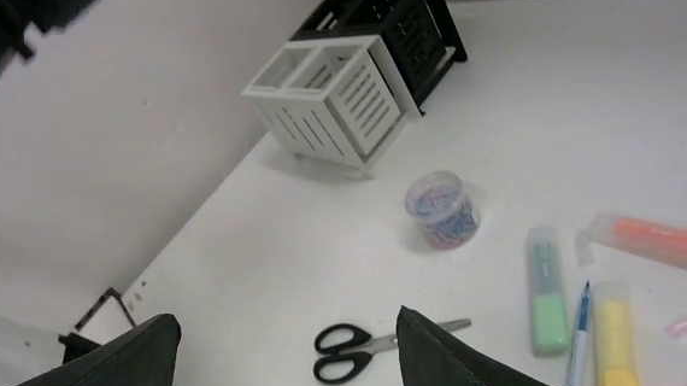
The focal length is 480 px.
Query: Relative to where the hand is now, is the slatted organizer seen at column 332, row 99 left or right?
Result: right
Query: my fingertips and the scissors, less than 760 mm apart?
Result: yes
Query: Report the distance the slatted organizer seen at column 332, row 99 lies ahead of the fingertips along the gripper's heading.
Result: around 399 mm
